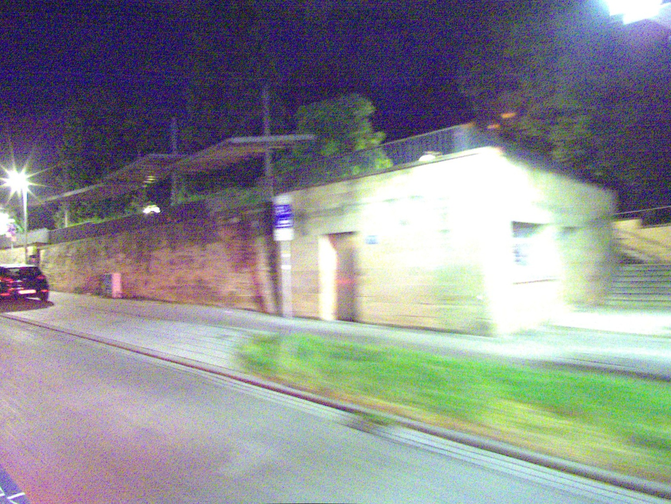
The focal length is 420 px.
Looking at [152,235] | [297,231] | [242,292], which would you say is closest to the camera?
[297,231]

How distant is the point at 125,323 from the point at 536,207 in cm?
1012

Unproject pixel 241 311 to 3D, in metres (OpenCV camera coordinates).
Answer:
(-2.80, 1.70, 12.34)

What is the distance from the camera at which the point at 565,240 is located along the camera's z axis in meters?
11.0

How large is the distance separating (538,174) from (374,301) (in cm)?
490

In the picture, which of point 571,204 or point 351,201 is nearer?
point 351,201

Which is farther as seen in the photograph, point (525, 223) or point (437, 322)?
point (525, 223)

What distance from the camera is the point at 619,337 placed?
7946 millimetres

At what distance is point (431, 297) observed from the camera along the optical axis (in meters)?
8.85

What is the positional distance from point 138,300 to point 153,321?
19.6ft

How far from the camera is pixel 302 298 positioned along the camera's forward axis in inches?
432

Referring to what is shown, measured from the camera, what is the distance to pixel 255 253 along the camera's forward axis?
12.3 meters

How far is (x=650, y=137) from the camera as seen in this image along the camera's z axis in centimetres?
1991

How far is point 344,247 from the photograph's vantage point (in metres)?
10.7

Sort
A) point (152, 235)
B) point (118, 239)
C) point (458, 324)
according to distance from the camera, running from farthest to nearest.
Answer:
point (118, 239), point (152, 235), point (458, 324)

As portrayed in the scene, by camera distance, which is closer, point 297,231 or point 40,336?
point 40,336

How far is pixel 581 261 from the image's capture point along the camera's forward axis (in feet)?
38.5

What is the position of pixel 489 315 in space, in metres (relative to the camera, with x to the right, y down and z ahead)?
(2.93, 1.17, 8.16)

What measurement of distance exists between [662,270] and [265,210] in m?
11.7

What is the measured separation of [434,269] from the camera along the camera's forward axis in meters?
8.87

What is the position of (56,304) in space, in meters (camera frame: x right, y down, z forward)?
(-10.40, 1.90, 15.08)

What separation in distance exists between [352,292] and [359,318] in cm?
63

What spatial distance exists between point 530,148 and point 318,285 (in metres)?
7.06
